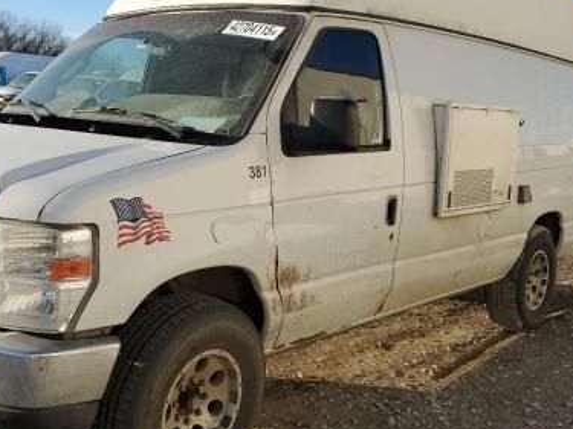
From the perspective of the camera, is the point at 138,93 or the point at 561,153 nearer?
the point at 138,93

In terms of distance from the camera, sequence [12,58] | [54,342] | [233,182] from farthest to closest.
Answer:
[12,58] → [233,182] → [54,342]

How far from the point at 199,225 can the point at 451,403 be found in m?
2.32

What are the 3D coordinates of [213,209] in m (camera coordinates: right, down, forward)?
(-0.32, -0.02, 3.36)

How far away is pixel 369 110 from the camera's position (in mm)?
4321

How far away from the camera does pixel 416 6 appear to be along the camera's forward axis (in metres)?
4.78

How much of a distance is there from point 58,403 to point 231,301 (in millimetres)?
1104

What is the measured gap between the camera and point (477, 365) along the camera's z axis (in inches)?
220

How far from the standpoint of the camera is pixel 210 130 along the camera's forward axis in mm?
3577

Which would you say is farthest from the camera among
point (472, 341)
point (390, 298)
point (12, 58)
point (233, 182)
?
point (12, 58)

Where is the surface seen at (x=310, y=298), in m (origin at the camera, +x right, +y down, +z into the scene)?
(0.12, 0.43, 3.98)

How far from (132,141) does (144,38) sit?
106 cm

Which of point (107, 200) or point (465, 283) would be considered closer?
point (107, 200)

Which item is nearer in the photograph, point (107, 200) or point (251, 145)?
point (107, 200)

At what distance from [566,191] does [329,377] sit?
285 cm

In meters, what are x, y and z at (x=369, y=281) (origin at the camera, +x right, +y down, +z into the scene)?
(0.46, 0.38, 4.35)

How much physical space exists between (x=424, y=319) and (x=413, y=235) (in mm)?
2123

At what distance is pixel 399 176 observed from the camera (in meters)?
4.46

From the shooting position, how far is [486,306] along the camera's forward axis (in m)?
6.46

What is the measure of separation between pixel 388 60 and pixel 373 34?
18 centimetres

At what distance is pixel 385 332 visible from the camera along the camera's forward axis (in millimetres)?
6136

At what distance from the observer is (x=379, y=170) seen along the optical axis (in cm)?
431

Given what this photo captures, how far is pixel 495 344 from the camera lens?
6.11 meters
